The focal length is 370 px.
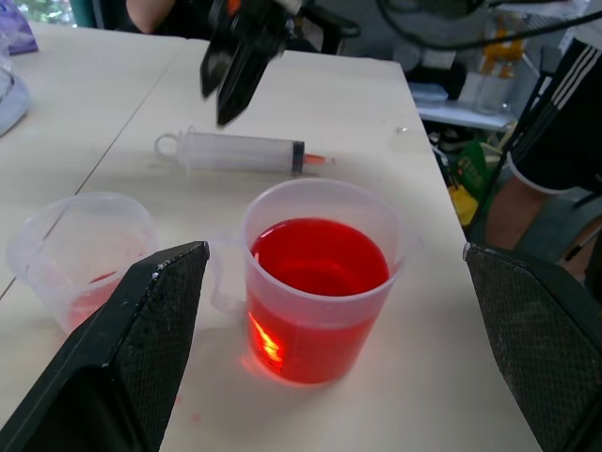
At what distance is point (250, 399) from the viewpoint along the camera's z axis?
236 millimetres

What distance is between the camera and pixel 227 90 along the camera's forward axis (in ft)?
0.946

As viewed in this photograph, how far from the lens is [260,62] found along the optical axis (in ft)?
0.928

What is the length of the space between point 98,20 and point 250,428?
1287 millimetres

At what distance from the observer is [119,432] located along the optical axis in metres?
0.060

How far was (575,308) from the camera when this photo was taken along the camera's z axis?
0.065 m

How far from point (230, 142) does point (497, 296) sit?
1.149ft

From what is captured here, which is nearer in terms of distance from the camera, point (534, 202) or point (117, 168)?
point (117, 168)

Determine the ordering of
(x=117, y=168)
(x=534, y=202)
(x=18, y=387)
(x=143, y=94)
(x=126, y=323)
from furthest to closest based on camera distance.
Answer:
(x=534, y=202) → (x=143, y=94) → (x=117, y=168) → (x=18, y=387) → (x=126, y=323)

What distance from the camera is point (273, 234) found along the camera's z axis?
0.775 ft

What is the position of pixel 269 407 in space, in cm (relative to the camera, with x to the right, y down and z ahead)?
(-2.0, 11.3, 23.4)

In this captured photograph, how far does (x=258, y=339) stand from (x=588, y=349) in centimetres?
19.2

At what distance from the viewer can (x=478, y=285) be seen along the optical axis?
93 millimetres

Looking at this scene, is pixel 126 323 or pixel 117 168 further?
pixel 117 168

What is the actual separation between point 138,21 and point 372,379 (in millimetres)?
1003

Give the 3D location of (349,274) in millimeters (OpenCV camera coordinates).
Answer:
(32, 31, 249)

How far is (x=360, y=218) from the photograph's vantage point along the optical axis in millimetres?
242

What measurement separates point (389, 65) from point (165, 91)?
1.302 feet

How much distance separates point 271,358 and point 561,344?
7.52 inches

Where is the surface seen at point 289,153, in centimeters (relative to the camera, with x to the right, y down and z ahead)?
(-1.3, -8.0, 39.5)

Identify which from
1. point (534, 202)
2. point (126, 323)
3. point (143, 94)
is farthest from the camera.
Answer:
point (534, 202)

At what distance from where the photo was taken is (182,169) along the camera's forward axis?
1.275 feet

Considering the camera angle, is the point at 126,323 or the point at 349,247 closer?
the point at 126,323
